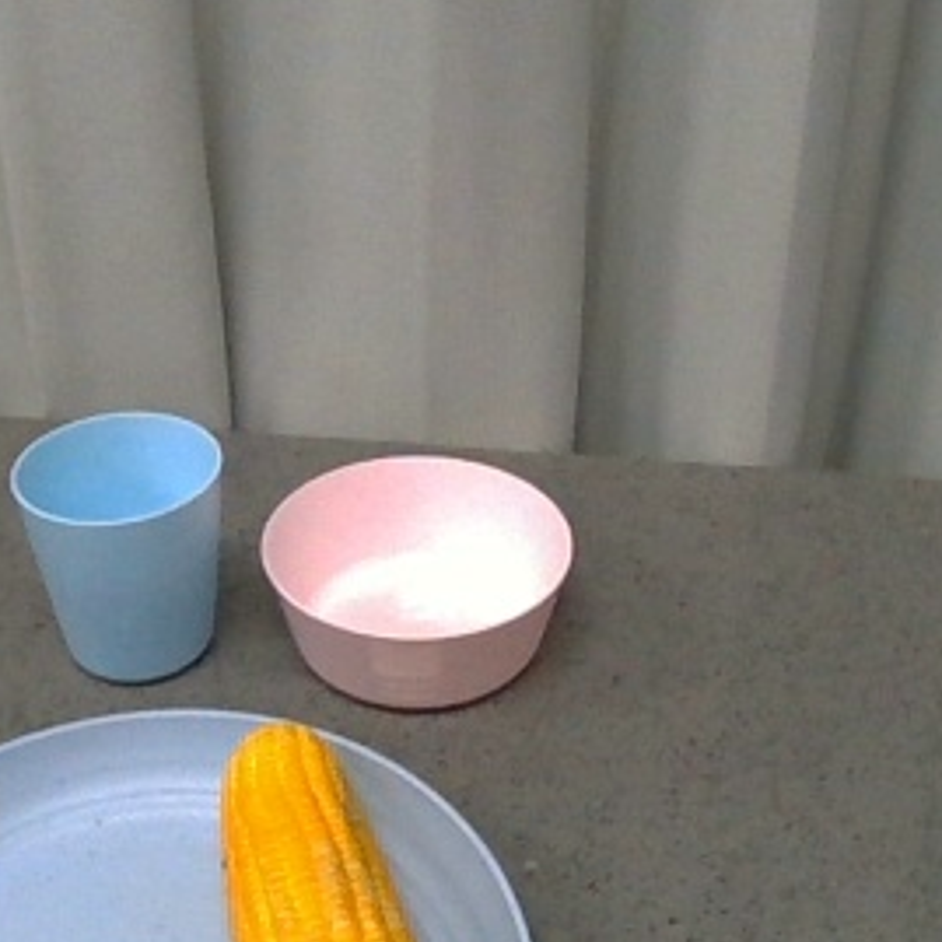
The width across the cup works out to 7 centimeters.
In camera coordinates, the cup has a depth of 55 centimeters.
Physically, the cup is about 10 centimeters in length.
